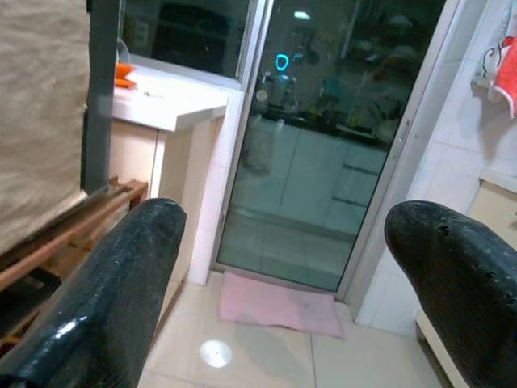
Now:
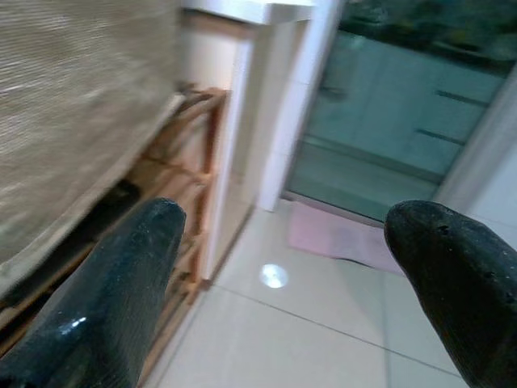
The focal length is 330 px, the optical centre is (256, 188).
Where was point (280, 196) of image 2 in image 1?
[210, 269]
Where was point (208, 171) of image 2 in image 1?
hidden
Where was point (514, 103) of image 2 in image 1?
[399, 173]
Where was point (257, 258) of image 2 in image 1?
[188, 337]
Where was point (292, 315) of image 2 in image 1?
out of view
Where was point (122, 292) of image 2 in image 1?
on the gripper
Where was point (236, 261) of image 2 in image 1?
[165, 343]
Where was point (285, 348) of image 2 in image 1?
out of view
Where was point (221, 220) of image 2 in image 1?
hidden
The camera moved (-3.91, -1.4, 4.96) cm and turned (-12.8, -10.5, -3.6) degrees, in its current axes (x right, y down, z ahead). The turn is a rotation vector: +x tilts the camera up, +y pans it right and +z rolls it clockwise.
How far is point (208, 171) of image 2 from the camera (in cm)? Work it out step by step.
Same point in image 1: hidden, so can't triangulate
Estimated depth ~ 74.0 cm
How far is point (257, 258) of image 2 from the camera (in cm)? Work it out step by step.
Same point in image 1: (188, 337)
Lens distortion: small
Without the rotation = (188, 337) rotated by (12.8, 10.5, 3.6) degrees = (246, 251)
Disparity in x = 246 - 257 = -11 px
Pixels from centre = 246 - 256 = -10 px
Depth = (focal length * move right - pixels from centre * move ahead) / disparity = (330 * (-3.91) - (-10) * 4.96) / (-11) = (-1290.3 - (-49.6)) / (-11) = -1240.7 / (-11) = 112.8 cm
